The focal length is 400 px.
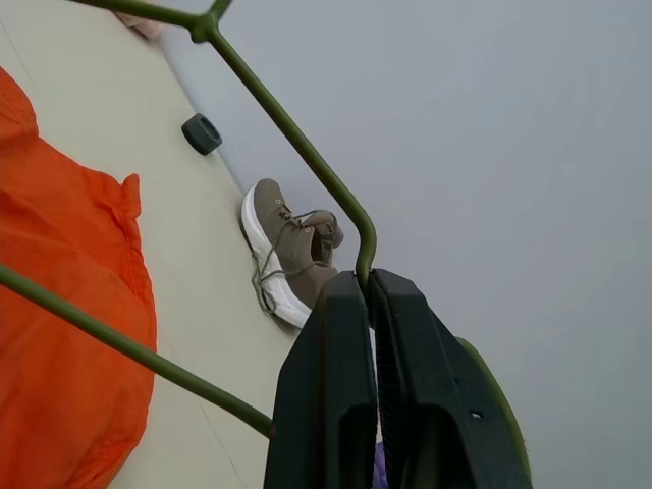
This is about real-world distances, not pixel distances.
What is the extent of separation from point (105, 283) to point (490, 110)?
0.532 meters

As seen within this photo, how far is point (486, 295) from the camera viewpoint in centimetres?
59.4

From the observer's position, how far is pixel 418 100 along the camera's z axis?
59.6cm

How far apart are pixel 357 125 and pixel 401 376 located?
604 millimetres

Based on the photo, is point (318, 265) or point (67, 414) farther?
point (318, 265)

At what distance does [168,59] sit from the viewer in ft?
2.401

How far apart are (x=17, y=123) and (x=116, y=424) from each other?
0.733ft

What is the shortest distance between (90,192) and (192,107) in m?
0.425

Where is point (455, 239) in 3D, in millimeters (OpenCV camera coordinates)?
(201, -7, 599)

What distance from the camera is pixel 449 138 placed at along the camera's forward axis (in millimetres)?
586

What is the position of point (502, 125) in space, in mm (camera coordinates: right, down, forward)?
(255, -167, 561)

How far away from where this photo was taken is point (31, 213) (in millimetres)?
262

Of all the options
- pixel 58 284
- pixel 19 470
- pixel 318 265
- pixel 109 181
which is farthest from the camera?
pixel 318 265

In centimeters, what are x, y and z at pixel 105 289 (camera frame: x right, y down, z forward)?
(-14.0, 2.9, 25.9)

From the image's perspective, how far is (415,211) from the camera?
61.4cm

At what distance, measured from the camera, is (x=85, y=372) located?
20.5 centimetres

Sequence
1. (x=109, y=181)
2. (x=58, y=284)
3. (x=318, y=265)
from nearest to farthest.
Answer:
(x=58, y=284), (x=109, y=181), (x=318, y=265)

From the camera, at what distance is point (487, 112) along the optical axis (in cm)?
56.6

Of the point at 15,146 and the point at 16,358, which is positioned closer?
the point at 16,358

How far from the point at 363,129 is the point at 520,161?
0.761 feet

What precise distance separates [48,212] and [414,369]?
1.002 feet

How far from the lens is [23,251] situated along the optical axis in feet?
0.769

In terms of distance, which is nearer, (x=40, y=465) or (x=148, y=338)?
(x=40, y=465)
